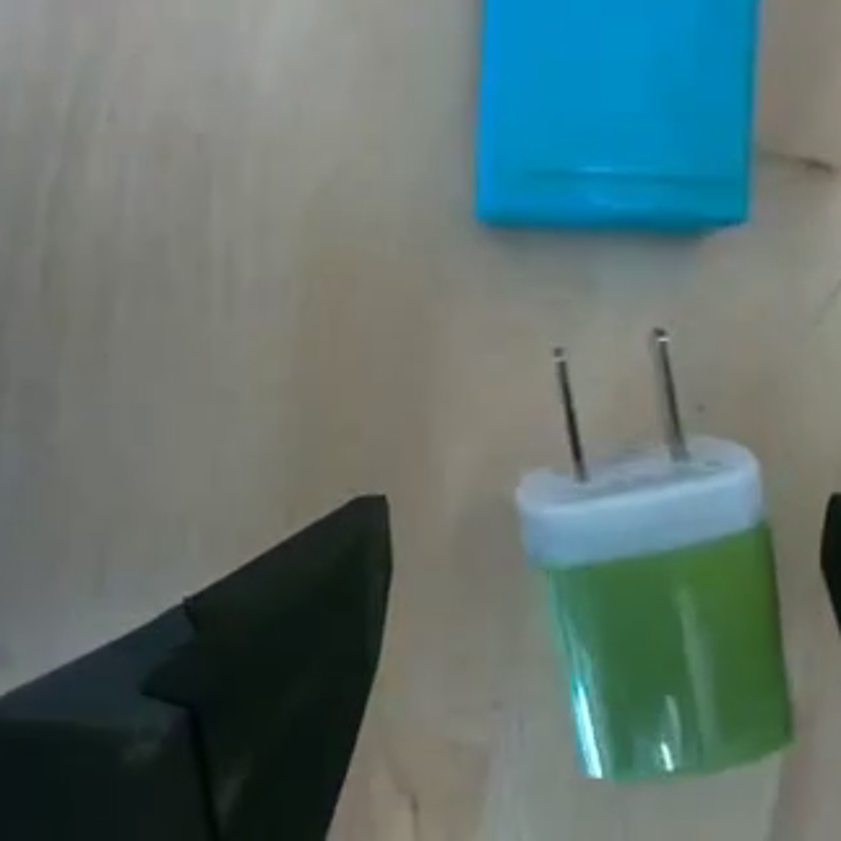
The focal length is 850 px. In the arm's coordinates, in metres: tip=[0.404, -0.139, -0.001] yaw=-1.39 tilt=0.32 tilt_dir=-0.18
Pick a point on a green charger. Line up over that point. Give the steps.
Green charger: at (647, 532)
Spot straight below the gripper: (614, 527)
Gap right in the picture ≈ -0.001 m
Gap up in the picture ≈ 0.004 m
Picture right, in the arm's axes = (cos(yaw), sin(yaw)) = (cos(-1.39), sin(-1.39)) = (0.180, -0.984)
Picture up, in the arm's axes = (-sin(yaw), cos(yaw)) = (0.984, 0.180)
Move = gap right · picture right + gap up · picture up = -0.001 · (0.180, -0.984) + 0.004 · (0.984, 0.180) = (0.004, 0.002) m
Target = tip + move = (0.404, -0.139) + (0.004, 0.002) = (0.408, -0.137) m
Distance to move = √(0.004² + 0.002²) = 0.004 m
Lined up before the move (within 0.02 m)? 0.004 < 0.02, so yes
